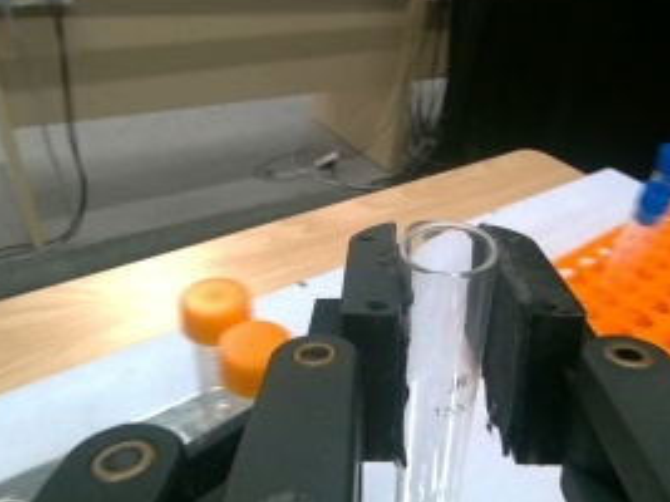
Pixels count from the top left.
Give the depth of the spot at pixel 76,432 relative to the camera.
Relative to the camera, the spot at pixel 76,432 sits at a depth of 0.9 feet.
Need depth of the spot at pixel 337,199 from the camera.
The image puts the spot at pixel 337,199 at a depth of 6.0 feet.
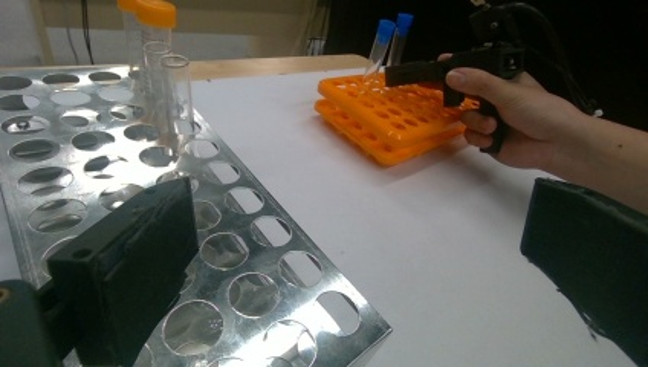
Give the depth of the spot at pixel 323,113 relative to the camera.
Relative to the camera, the spot at pixel 323,113 sits at a depth of 1.3 feet.
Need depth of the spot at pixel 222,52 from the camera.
The image puts the spot at pixel 222,52 at a depth of 6.8 feet.
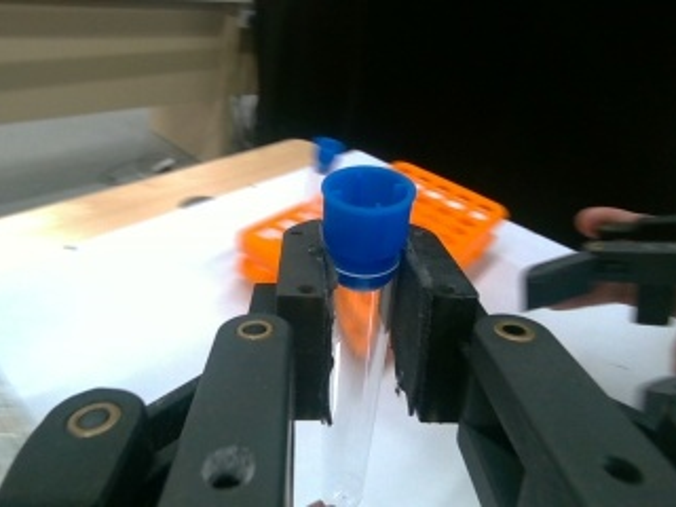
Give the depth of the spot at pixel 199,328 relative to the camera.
Relative to the camera, the spot at pixel 199,328 sits at a depth of 1.0 feet.
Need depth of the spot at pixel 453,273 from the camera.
The image puts the spot at pixel 453,273 at a depth of 0.3 feet.
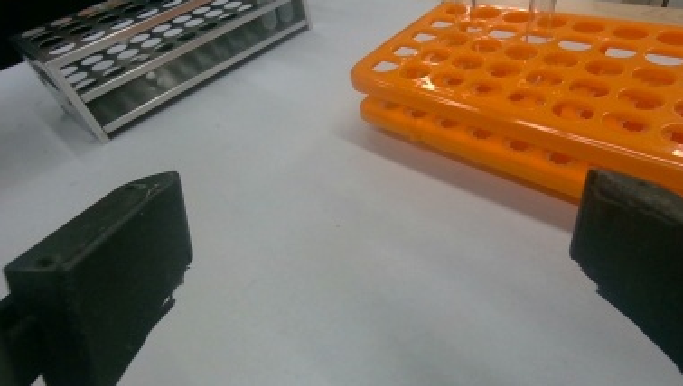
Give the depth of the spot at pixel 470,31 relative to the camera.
Relative to the camera, the spot at pixel 470,31 sits at a depth of 0.9 feet.
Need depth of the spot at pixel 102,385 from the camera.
The image puts the spot at pixel 102,385 at a depth of 0.2 feet.
